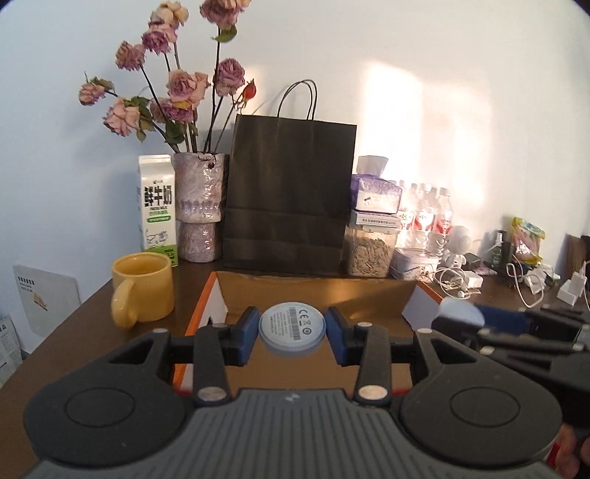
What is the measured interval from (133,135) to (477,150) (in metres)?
0.970

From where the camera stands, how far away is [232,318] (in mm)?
390

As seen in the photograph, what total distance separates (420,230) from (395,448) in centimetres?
69.0

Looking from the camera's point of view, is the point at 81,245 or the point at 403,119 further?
the point at 81,245

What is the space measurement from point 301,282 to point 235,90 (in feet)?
1.176

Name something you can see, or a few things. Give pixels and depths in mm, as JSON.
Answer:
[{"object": "printed label", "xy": [292, 328], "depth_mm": 132}, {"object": "black paper bag", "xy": [290, 199], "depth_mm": 563}, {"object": "milk carton", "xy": [158, 210], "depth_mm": 497}, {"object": "seed jar", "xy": [370, 247], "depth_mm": 584}, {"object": "yellow mug", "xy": [143, 294], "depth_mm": 335}, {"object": "open red cardboard box", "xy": [313, 294], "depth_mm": 419}]

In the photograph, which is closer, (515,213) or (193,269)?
(193,269)

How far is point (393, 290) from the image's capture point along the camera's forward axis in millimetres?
438

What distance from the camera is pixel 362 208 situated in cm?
54.1

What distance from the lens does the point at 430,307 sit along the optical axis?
0.370m

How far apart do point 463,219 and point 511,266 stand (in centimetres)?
23.1

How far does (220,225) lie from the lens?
0.598 meters

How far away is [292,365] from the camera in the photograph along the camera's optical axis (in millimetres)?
310

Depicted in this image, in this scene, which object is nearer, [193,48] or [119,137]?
[193,48]

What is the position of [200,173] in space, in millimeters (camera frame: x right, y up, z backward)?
(-189, 147, -524)

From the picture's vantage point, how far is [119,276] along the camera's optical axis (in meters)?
0.321

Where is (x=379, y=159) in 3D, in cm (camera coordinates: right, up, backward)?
(18.3, 18.5, -54.5)

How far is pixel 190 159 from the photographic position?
1.673 feet
